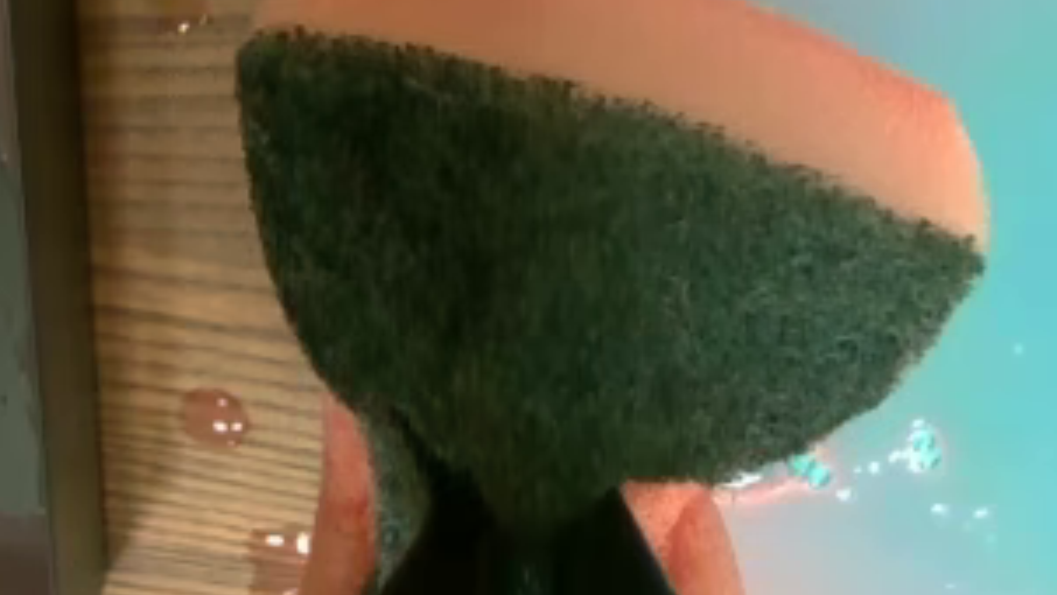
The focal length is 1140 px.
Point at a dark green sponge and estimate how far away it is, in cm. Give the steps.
Position in the image: (596, 295)
Edges: (250, 171), (838, 424)
Span in the image = √((838 − 250)² + (424 − 171)²) = 640 px
Real span ≈ 4.8 cm
Distance from the camera = focal length × real span / span in the image = 1140 × 4.8 / 640 = 8.6 cm
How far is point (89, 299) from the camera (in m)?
0.236
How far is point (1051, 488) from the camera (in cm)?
24.3
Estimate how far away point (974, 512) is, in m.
0.246
